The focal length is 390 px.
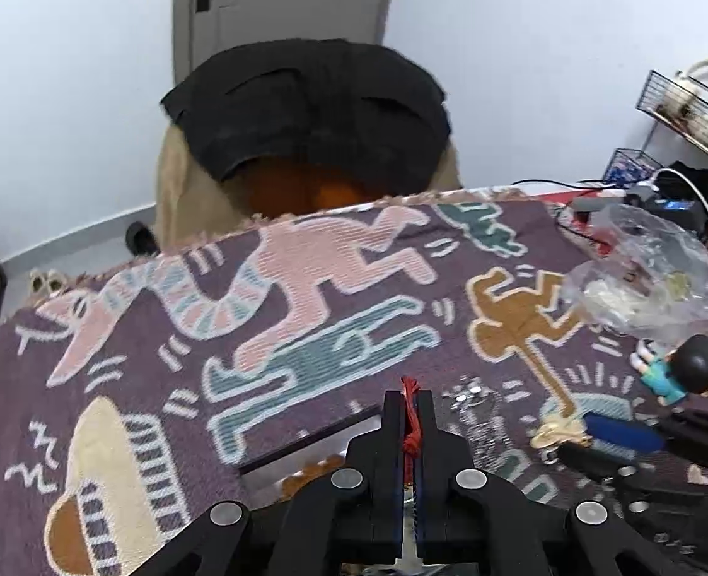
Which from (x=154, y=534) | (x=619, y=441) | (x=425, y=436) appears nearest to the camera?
(x=425, y=436)

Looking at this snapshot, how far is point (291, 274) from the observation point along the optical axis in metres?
0.400

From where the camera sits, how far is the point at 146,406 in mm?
286

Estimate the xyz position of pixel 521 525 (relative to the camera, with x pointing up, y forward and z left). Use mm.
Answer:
(-45, 58, -30)

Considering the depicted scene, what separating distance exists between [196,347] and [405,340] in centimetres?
19.5

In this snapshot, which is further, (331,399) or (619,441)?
(331,399)

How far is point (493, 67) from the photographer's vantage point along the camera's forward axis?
1.015 meters

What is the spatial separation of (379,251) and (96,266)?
1499mm

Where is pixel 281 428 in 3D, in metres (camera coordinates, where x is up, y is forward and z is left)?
(-0.109, 0.289, 0.059)

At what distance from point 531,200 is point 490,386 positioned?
0.337m

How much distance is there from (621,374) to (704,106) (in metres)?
0.584

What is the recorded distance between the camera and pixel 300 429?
0.290m

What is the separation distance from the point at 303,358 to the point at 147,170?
58.65 inches

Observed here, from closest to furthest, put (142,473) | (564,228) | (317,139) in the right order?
1. (142,473)
2. (564,228)
3. (317,139)

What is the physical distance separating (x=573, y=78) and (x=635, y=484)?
1.011 metres

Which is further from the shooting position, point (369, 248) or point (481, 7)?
point (481, 7)

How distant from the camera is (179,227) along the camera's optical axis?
1.729 ft

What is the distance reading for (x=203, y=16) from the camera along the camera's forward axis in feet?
3.576

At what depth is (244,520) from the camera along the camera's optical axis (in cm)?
6.6

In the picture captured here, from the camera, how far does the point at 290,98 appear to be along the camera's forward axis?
0.528 metres

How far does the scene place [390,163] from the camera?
60.5cm

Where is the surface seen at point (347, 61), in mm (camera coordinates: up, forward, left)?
(382, 578, 22)
